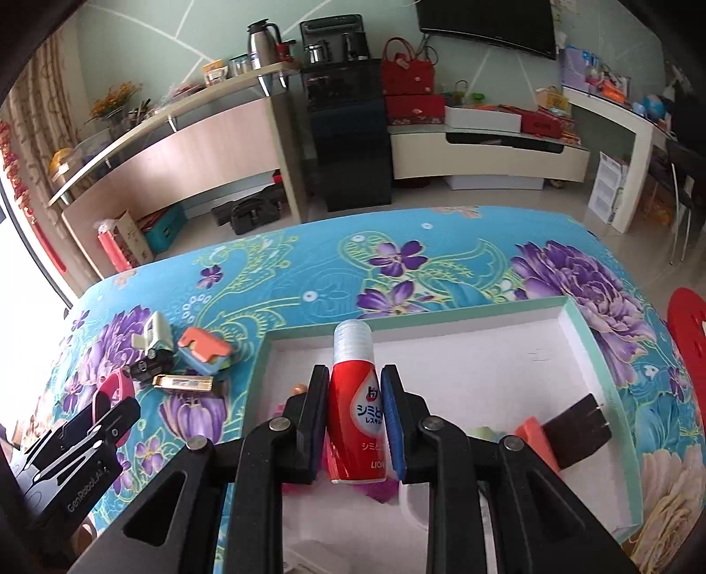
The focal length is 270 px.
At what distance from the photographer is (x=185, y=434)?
0.200m

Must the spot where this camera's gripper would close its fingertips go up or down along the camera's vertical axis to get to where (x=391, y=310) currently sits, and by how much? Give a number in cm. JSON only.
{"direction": "up", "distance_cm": 3.0}

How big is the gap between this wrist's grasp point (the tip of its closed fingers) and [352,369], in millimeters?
19

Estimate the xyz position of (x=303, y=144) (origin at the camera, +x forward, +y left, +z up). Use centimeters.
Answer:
(129.4, 26.8, 87.8)

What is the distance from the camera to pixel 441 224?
1.114ft

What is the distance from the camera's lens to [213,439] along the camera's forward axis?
198mm

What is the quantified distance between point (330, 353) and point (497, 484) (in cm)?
19.5

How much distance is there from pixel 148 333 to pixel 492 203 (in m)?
1.467

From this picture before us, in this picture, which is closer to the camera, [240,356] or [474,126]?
[240,356]

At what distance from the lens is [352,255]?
32.2 cm

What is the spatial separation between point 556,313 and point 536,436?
0.137 meters

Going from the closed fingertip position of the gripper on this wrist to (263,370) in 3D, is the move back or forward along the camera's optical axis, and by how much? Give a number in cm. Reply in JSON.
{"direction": "forward", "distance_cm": 9.1}

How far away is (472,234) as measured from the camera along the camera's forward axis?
1.049 ft

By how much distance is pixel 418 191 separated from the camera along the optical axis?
4.355 feet

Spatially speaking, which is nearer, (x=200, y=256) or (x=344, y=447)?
(x=344, y=447)

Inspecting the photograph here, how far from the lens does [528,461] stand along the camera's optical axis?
0.185ft

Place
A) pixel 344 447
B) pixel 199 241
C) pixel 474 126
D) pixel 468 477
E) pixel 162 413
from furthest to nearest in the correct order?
pixel 199 241
pixel 474 126
pixel 162 413
pixel 344 447
pixel 468 477

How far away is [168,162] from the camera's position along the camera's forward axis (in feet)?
3.586

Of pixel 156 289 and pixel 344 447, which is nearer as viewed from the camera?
pixel 344 447

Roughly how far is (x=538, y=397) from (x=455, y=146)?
4.135ft

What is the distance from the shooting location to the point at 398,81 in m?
0.991

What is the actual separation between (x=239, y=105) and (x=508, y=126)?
1.362 meters

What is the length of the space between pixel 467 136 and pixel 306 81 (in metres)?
0.785

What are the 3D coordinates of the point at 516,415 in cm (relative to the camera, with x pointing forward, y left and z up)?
(17.2, -13.0, -8.8)

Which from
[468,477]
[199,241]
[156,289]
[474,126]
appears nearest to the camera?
[468,477]

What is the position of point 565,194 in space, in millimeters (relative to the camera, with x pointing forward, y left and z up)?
(1248, -1396, 717)

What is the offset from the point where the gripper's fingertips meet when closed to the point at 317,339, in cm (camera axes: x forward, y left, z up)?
(11.0, 3.1, 0.5)
